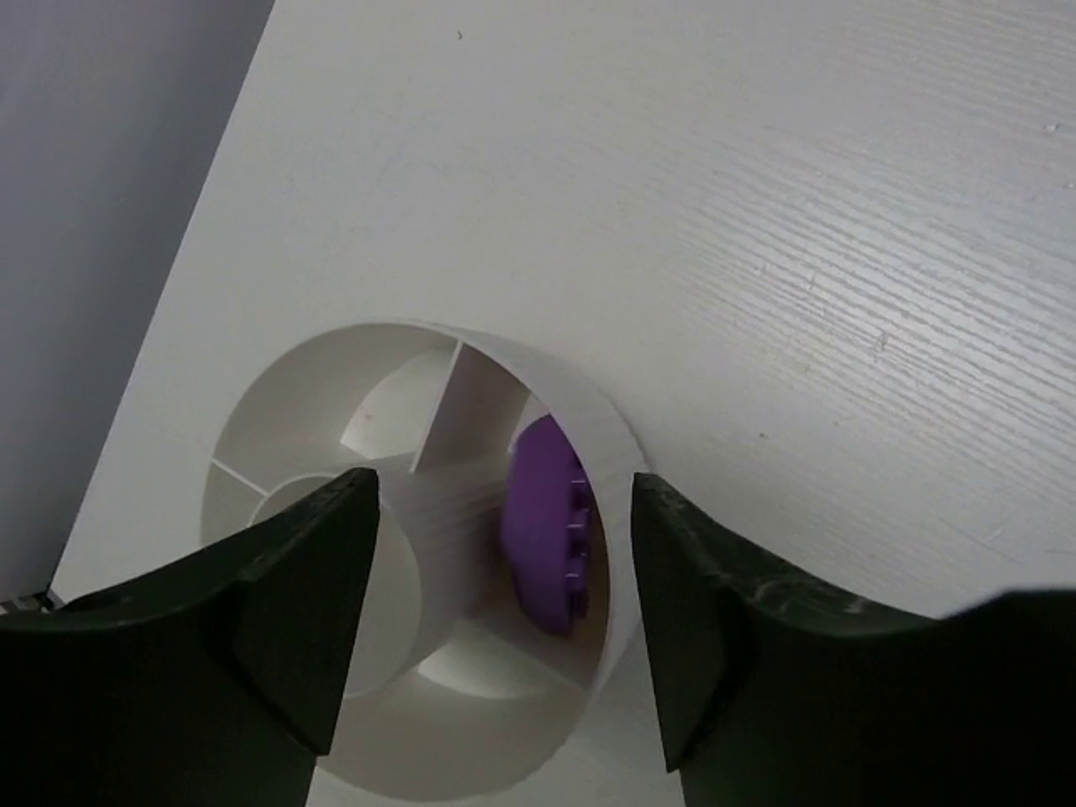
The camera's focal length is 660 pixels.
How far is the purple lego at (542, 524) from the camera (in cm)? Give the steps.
Real size ≈ 2.7 cm
Edges: (502, 521), (591, 528)
Apparent size = √((591 - 502)² + (528 - 521)²) = 89 px
Depth = focal length · real size / apparent size = 660 · 2.7 / 89 = 20.0 cm
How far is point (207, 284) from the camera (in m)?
0.349
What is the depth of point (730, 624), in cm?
7.5
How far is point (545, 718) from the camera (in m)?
0.217
